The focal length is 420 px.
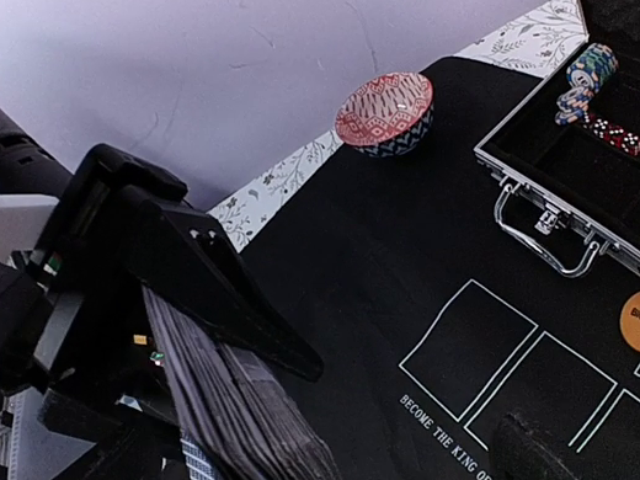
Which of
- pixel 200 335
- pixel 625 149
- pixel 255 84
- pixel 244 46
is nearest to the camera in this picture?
pixel 200 335

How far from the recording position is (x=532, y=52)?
1.444 ft

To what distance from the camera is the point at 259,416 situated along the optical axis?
0.093m

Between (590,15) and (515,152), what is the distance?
7.52 inches

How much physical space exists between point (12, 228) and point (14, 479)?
751mm

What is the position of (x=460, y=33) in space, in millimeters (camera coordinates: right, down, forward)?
(214, -311, 558)

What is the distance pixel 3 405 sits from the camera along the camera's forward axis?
0.642 meters

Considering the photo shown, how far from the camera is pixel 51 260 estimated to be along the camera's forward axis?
114mm

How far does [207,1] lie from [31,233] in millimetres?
462

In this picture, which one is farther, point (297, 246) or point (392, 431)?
point (297, 246)

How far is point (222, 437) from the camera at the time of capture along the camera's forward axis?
0.286ft

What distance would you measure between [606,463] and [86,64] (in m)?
0.682

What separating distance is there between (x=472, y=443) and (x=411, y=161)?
0.294 m

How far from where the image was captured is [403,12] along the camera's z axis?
1.712ft

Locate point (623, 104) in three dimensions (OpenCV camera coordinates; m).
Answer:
(0.304, -0.133, 0.328)

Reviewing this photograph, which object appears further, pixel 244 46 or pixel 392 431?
pixel 244 46

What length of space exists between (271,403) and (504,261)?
284mm

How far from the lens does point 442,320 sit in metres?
0.331

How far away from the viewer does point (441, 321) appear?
13.02 inches

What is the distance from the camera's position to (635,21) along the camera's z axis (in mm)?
294

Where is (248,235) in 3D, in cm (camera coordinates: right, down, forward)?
(-9.0, -0.5, 52.2)

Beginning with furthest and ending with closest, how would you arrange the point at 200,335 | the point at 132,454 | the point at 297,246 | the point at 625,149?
the point at 297,246 > the point at 625,149 > the point at 200,335 > the point at 132,454

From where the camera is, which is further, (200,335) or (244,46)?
(244,46)
